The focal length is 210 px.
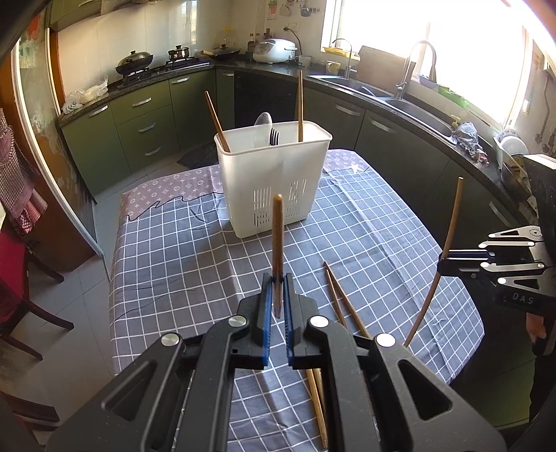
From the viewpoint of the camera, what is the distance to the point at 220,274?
0.292 metres

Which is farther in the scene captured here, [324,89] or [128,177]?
[128,177]

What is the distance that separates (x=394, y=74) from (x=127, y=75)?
1.879m

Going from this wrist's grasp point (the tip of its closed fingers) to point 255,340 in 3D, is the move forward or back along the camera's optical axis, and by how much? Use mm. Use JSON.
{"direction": "back", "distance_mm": 58}

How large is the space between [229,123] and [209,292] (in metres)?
1.637

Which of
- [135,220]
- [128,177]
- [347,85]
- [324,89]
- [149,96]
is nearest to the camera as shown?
[135,220]

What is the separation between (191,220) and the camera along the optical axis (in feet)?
1.151

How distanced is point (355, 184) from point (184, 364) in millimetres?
462

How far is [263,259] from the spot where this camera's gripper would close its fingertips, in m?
0.184

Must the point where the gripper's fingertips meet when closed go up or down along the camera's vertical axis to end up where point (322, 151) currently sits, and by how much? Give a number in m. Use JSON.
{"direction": "up", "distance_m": 0.133}

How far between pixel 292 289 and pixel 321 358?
0.041 m

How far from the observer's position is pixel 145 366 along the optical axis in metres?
0.049

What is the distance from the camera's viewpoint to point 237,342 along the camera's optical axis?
7.1 centimetres

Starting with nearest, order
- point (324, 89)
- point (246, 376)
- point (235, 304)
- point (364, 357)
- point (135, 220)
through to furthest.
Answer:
1. point (364, 357)
2. point (246, 376)
3. point (235, 304)
4. point (135, 220)
5. point (324, 89)

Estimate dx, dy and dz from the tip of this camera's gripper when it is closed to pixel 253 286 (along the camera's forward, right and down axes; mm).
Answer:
(153, -31, 46)

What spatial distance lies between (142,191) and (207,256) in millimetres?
240

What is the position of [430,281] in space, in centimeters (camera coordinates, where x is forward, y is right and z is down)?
(29.6, 27.1, 9.5)

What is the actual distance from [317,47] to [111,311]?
1816mm

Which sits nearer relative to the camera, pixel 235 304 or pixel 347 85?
pixel 235 304

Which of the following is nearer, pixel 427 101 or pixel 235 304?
pixel 235 304

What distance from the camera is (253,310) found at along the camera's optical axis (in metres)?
0.089

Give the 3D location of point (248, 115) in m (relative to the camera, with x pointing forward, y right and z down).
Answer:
(1.344, -0.191, -0.786)

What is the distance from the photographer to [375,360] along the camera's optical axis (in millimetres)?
60

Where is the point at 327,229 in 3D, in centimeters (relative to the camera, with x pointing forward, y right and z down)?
(35.7, 8.7, 0.4)

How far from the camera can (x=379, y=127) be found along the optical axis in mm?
731

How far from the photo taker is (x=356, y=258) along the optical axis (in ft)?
1.059

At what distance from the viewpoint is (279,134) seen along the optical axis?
10.89 inches
